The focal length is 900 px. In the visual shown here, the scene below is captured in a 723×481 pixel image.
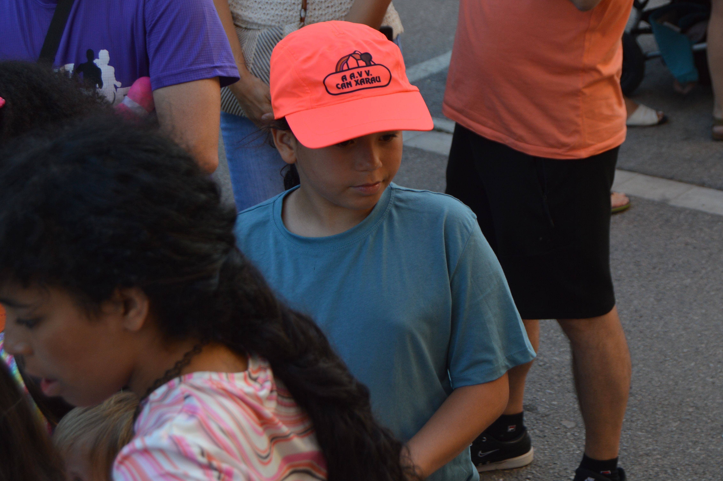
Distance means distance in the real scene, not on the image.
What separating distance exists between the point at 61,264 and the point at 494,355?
0.86 meters

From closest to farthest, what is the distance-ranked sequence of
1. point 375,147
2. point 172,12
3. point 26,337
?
point 26,337, point 375,147, point 172,12

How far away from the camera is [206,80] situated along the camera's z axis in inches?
84.1

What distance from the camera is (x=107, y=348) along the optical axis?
3.56ft

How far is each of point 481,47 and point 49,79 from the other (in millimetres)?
1191

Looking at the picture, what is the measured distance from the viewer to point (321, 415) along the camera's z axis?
1.17 meters

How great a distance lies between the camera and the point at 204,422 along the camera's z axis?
99 cm

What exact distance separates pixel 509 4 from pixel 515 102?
0.26m

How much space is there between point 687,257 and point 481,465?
1693 millimetres

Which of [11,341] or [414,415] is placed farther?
[414,415]

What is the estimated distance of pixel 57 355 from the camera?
108cm

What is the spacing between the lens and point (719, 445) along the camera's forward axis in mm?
2945

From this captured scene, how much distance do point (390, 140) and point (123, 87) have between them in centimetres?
80

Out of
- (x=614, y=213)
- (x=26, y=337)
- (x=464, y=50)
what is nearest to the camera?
(x=26, y=337)

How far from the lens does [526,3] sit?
237 centimetres

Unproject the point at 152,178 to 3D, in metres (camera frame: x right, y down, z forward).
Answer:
(-0.25, -0.07, 1.07)

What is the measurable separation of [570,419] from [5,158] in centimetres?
242

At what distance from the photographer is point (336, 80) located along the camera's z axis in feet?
5.31

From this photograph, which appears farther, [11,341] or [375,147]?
[375,147]

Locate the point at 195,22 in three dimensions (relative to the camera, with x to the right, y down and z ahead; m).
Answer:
(-0.39, -0.52, 2.11)

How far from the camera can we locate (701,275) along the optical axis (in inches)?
153

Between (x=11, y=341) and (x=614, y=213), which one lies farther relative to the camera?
(x=614, y=213)

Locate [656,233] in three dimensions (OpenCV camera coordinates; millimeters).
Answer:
(1411, -34, 4275)
